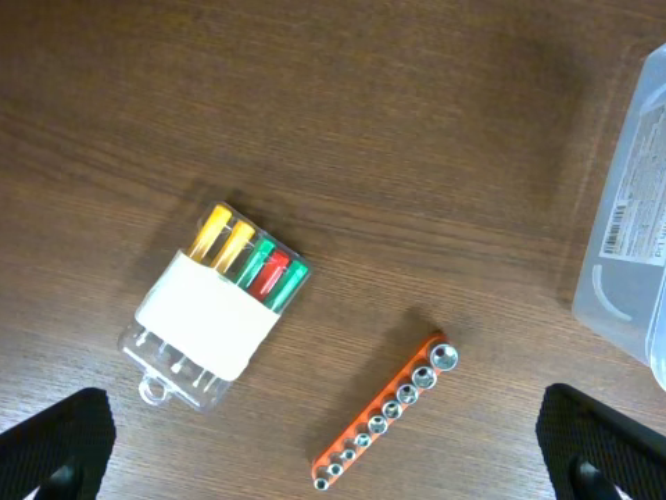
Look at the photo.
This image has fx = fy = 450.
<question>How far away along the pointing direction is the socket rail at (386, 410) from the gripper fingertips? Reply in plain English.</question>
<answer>Roughly 12.8 centimetres ahead of the tips.</answer>
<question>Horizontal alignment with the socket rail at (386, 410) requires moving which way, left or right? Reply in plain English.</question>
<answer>Right for the socket rail at (386, 410).</answer>
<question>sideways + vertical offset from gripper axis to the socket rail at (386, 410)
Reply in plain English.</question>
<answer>Go 3.4 centimetres right and 13.0 centimetres down.</answer>
